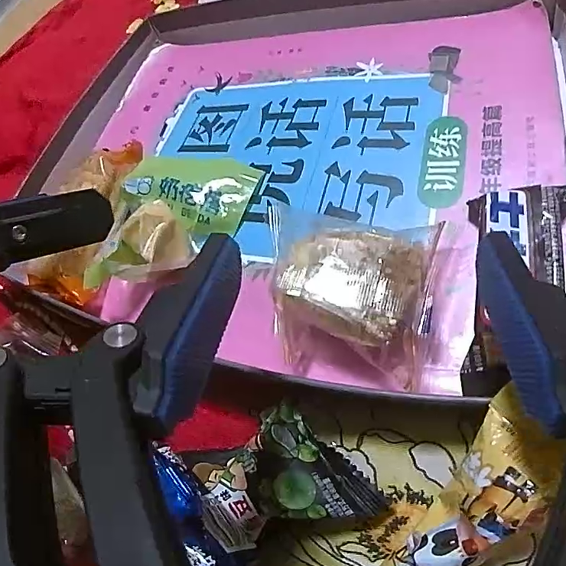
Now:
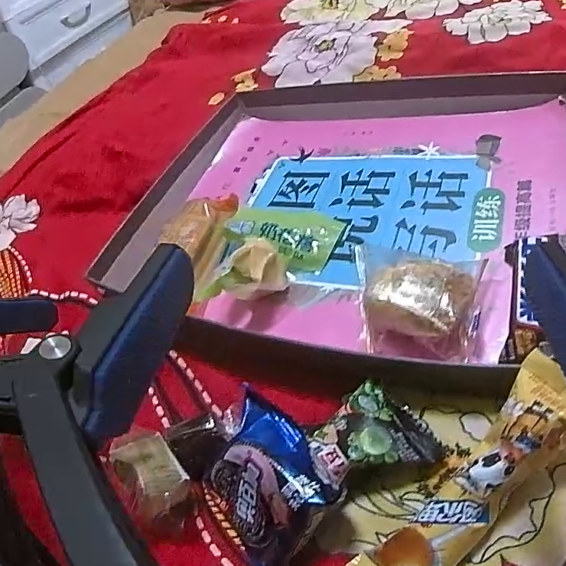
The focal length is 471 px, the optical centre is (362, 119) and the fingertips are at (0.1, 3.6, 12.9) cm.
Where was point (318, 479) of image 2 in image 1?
[217, 551]
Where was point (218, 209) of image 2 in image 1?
[117, 162]
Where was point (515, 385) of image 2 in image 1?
[480, 436]
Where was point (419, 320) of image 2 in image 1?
[346, 323]
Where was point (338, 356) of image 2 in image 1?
[240, 372]
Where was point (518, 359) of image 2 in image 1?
[488, 378]
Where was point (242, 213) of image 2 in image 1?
[144, 165]
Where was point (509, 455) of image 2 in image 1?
[469, 541]
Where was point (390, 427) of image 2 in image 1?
[314, 471]
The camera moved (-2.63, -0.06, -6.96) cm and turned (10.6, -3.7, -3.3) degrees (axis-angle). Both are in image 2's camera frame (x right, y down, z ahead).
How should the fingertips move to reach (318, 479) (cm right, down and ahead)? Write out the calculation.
Match in image 1: (217, 551)
Lens distortion: too large to triangulate
Estimated depth: about 13.0 cm
Right of the camera: about -1.5 cm
Down from the camera: about 12.7 cm
From the fingertips = (right, down, depth) - fingertips = (-1.5, 12.7, 13.0) - (0.1, 3.6, 12.9) = (-1.6, 9.1, 0.1) cm
Between the fingers? no
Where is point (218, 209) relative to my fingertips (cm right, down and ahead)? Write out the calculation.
Match in image 1: (117, 162)
Lens distortion: too large to triangulate
Estimated depth: about 30.9 cm
Right of the camera: about -9.9 cm
Down from the camera: about 6.2 cm
From the fingertips = (right, down, depth) - fingertips = (-9.9, 6.2, 30.9) - (0.1, 3.6, 12.9) = (-10.0, 2.6, 18.0) cm
Between the fingers? no
